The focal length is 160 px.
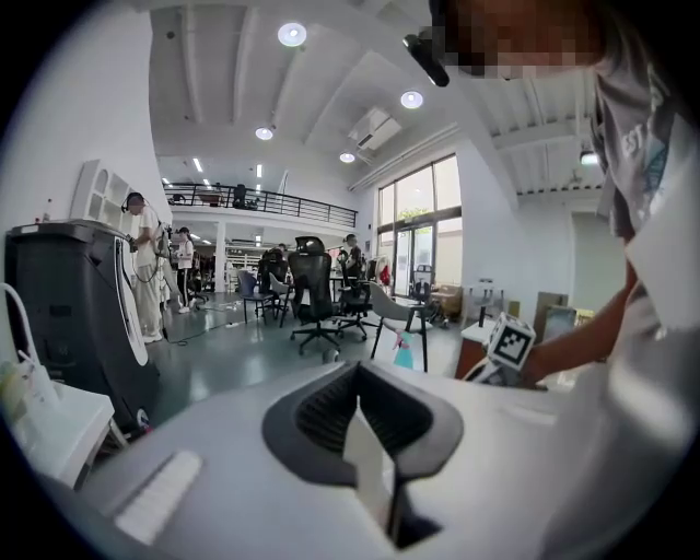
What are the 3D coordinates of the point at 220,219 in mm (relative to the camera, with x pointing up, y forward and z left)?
(1996, 4341, 4388)

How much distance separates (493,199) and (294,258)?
430.7cm

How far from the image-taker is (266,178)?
6.444m

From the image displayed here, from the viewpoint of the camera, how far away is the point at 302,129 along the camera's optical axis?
4.666 metres

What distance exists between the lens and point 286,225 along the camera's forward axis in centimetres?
560.8

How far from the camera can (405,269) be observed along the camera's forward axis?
5.537 meters

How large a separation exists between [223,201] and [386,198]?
598.7 cm

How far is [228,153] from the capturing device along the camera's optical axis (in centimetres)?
445.7

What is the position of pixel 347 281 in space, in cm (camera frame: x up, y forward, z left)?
(-1.7, 214.7, 10.1)

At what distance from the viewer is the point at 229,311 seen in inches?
109.58

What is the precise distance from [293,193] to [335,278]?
5.180 meters

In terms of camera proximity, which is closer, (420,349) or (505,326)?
(505,326)

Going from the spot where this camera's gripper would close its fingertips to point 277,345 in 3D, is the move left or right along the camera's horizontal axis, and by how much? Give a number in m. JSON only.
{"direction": "left", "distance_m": 0.913}

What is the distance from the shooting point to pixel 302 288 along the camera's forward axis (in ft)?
5.473

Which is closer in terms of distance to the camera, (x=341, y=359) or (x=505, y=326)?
(x=505, y=326)

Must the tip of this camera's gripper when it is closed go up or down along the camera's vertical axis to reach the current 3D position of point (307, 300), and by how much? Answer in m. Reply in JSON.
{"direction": "down", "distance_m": 0.149}

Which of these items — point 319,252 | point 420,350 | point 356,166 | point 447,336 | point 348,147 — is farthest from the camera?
point 356,166

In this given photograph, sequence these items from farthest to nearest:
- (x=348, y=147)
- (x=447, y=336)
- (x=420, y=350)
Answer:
1. (x=348, y=147)
2. (x=447, y=336)
3. (x=420, y=350)

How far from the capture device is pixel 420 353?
1.805 m

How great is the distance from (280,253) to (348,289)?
166.3 centimetres

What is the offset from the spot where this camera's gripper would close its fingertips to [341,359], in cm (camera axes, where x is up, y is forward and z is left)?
(-74.6, 146.5, 14.2)

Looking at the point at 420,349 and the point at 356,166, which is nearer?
the point at 420,349

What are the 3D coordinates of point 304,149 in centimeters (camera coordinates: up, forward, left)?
(533.7, 553.5, 204.8)

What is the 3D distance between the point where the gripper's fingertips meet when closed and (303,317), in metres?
1.689

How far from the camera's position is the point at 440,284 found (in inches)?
169.96

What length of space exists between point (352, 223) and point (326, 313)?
6282 millimetres

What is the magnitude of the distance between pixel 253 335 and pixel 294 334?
1.832 feet
